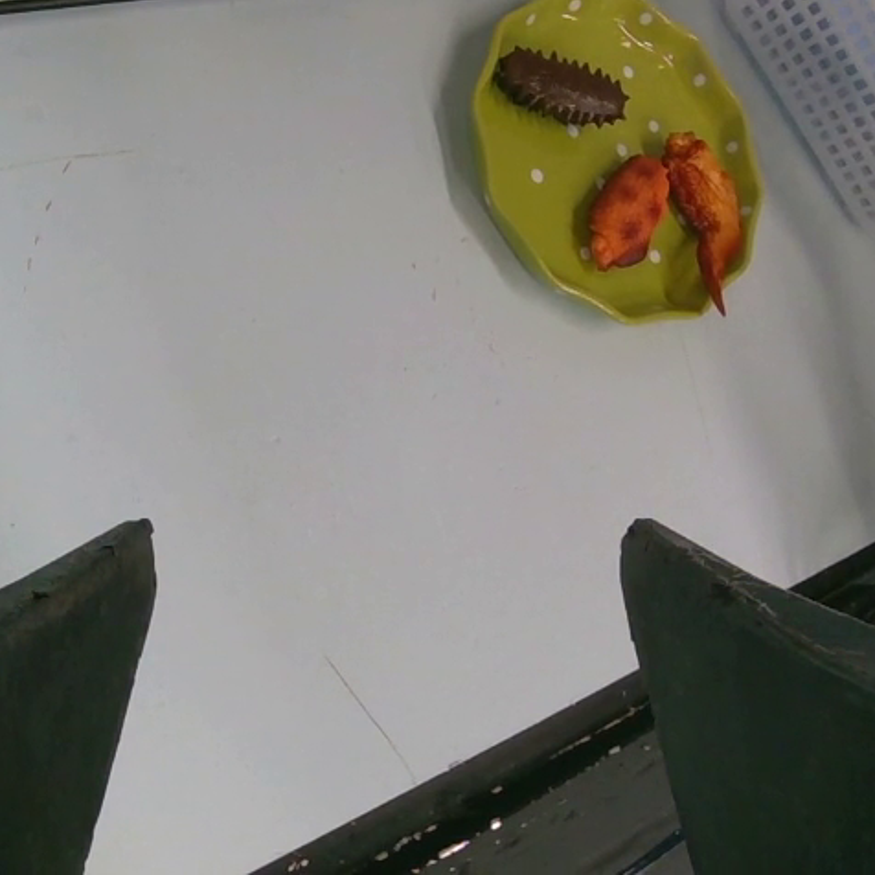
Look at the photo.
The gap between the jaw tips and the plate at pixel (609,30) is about 410 mm.
